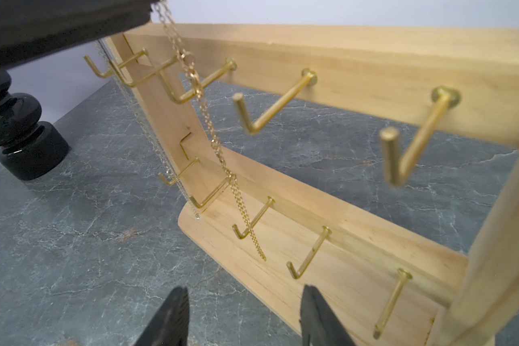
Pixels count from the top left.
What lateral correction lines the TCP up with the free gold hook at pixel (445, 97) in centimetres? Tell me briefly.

Roughly 5.0 cm to the right.

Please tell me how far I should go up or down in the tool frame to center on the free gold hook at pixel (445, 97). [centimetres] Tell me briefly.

It's 6.9 cm up.

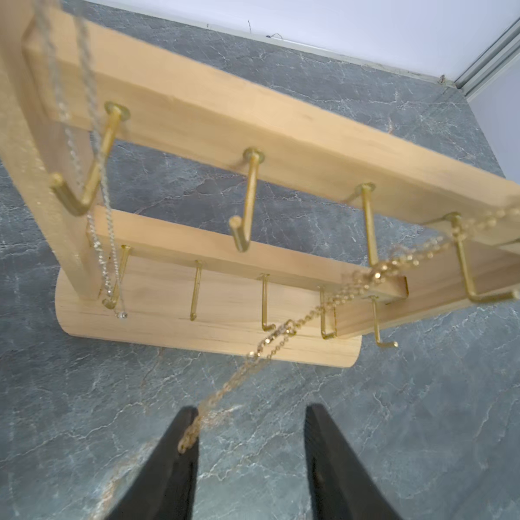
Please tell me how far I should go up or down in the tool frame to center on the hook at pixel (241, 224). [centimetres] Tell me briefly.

It's 6.1 cm up.

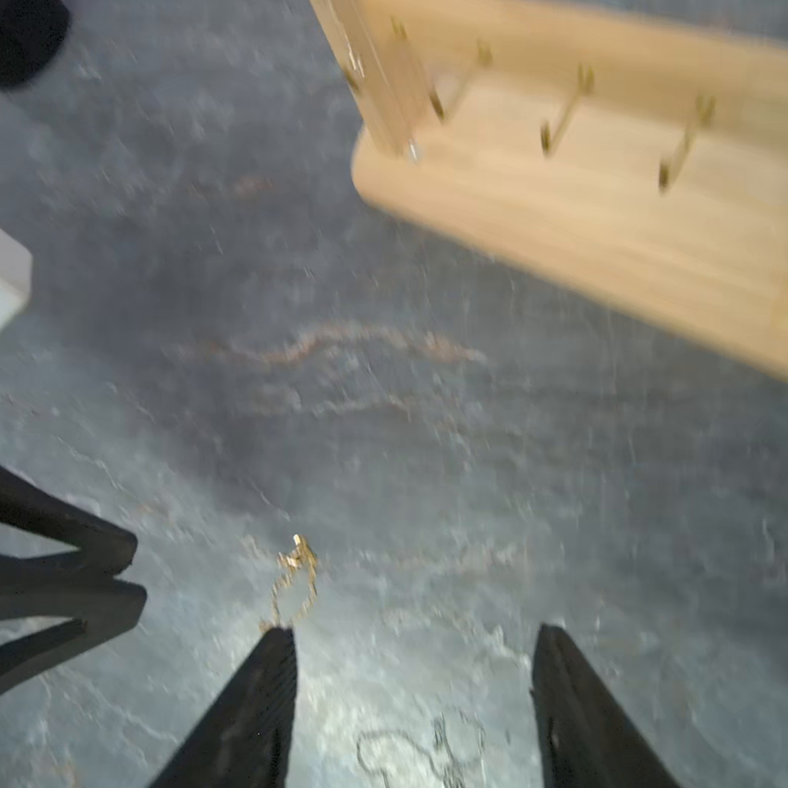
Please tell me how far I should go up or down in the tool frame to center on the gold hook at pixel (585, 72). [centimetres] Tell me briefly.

It's 9.4 cm up.

